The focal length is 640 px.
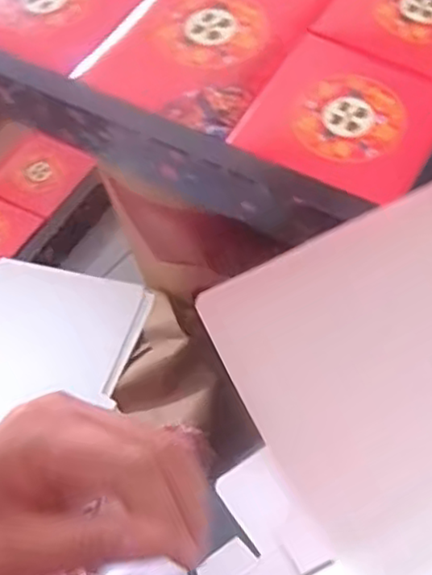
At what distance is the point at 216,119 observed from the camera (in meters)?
0.47

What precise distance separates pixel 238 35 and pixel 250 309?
0.823 ft

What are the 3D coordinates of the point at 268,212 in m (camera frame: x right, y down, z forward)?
(0.038, -0.048, 0.445)

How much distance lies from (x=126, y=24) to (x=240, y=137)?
0.16 metres

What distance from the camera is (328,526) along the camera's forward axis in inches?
13.48

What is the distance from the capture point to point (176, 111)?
0.48 m

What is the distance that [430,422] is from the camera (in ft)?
1.17

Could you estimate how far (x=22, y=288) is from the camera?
803 mm

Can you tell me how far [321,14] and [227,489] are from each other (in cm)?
37.2

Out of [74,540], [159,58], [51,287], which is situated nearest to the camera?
[74,540]

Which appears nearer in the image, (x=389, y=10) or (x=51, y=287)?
(x=389, y=10)

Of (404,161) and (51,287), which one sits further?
(51,287)

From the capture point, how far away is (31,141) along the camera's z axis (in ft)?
3.67

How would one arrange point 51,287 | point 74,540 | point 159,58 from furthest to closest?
1. point 51,287
2. point 159,58
3. point 74,540

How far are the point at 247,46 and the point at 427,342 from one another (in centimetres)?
27.1

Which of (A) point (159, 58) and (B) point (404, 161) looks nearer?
(B) point (404, 161)

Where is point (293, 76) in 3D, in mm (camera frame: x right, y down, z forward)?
(59, -147, 486)

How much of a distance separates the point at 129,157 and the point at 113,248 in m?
0.54

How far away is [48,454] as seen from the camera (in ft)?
0.74

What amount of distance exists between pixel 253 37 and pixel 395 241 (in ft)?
0.75

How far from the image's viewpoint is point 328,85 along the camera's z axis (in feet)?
1.57

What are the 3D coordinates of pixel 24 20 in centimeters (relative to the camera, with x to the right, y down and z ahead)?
(-14.0, -19.6, 55.5)

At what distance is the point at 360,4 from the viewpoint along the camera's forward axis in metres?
0.53
